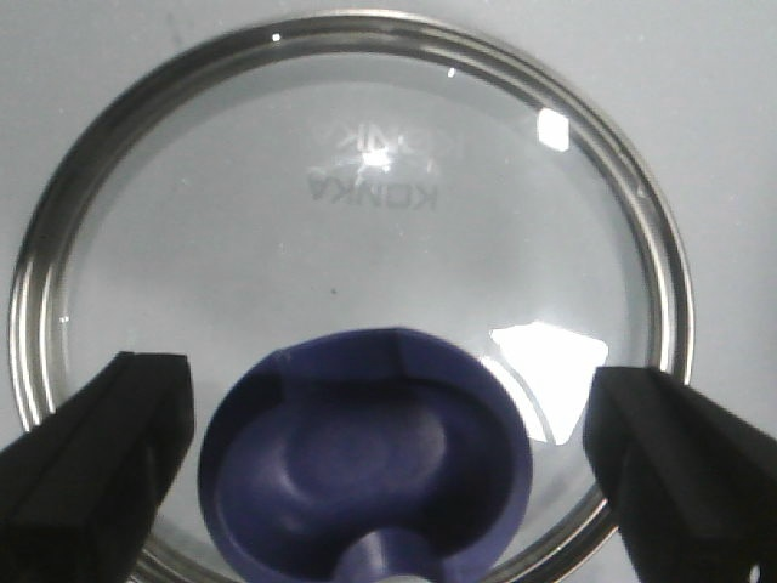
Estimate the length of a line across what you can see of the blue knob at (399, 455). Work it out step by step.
Physical size: about 6.1 cm
Edges: (200, 455), (531, 455)
Apparent size = 531 - 200 = 331 px
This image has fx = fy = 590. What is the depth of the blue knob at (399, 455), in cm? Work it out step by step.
Depth = focal length * physical size / apparent size = 590 * 6.1 / 331 = 10.9 cm
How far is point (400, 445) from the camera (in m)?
0.117
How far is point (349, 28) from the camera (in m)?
0.142
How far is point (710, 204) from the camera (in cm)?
16.1
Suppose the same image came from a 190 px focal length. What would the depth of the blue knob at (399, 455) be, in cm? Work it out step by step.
Depth = focal length * physical size / apparent size = 190 * 6.1 / 331 = 3.5 cm
